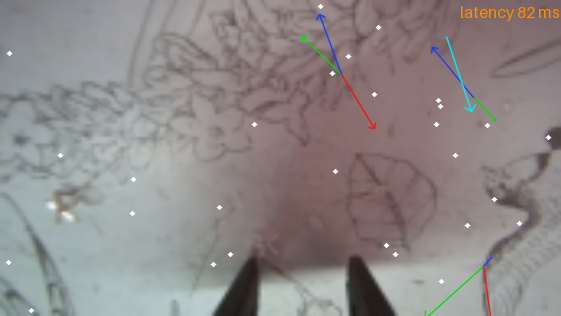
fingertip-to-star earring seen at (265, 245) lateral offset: left: 1.5 centimeters
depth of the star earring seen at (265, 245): 9.3 centimeters
